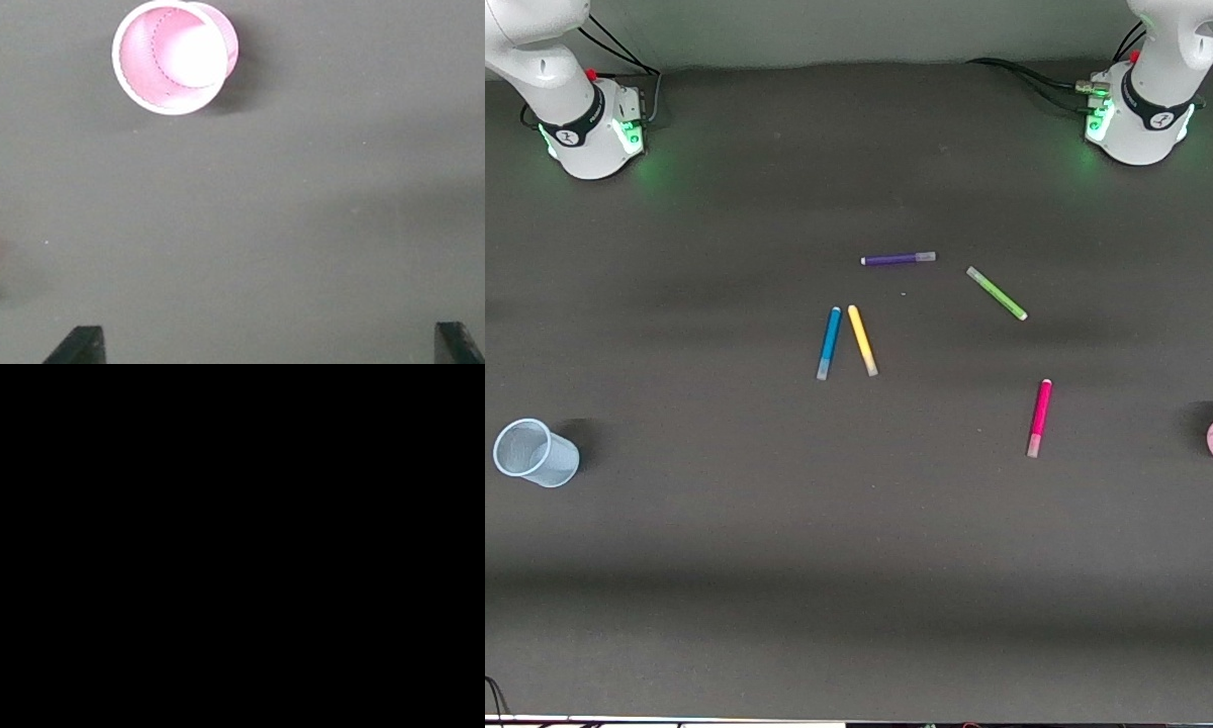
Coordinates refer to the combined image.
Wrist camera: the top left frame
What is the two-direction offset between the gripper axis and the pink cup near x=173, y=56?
Left: 11.7 cm, up: 11.7 cm
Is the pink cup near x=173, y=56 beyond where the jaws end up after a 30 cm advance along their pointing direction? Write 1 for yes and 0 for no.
1
